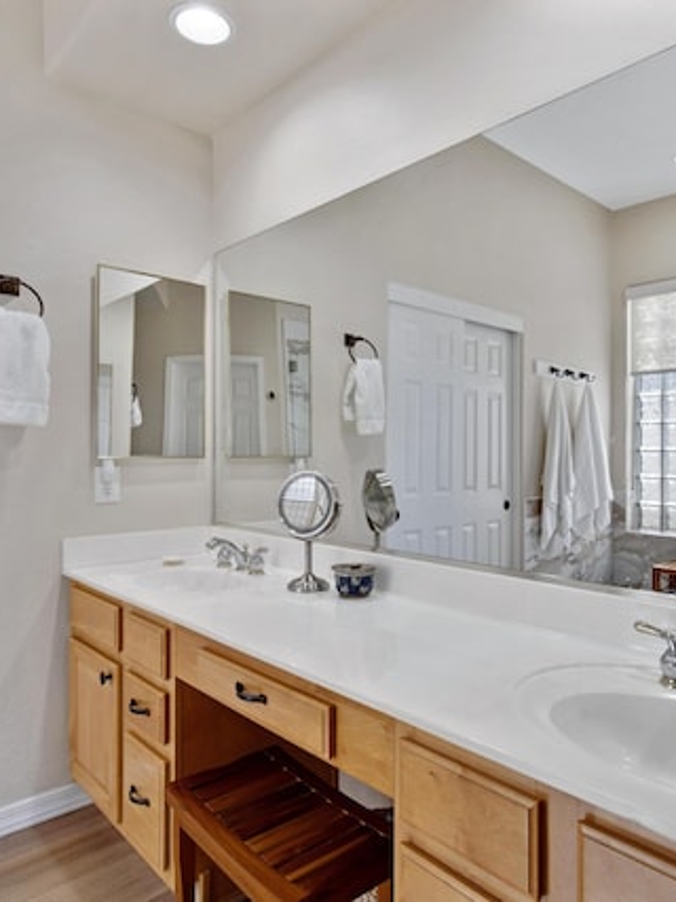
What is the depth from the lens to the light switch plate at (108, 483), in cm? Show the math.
Edges: (107, 458), (107, 503)
True size across the line of sight ≈ 16.1 cm
Size in pixels = 503 − 458 = 45 px
Focal length ≈ 640 px
Distance from the camera = focal length × true size ÷ size in pixels = 640 × 16.1 ÷ 45 = 229.0 cm
